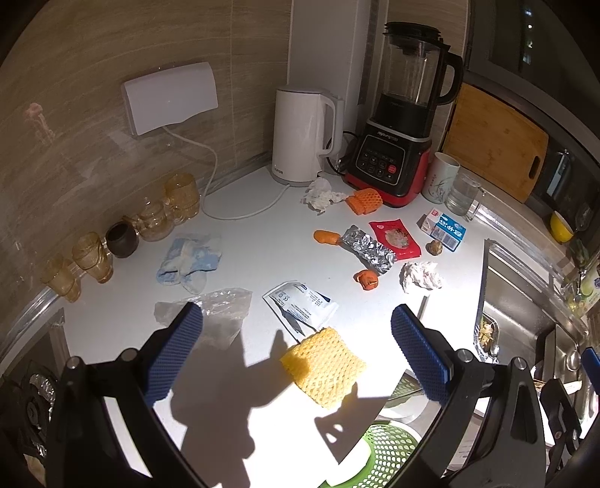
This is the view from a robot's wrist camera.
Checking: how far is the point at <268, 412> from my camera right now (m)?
0.237 metres, roughly.
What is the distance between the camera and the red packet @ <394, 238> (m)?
It's roughly 0.466 metres from the lens.
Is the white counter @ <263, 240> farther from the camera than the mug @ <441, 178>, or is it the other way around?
Farther: the mug
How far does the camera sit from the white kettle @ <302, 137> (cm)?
Roughly 50.0 centimetres.
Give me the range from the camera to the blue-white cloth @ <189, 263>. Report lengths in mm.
The camera is 359 millimetres from the blue-white cloth @ <189, 263>.
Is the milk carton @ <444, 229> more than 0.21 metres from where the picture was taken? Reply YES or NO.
YES.
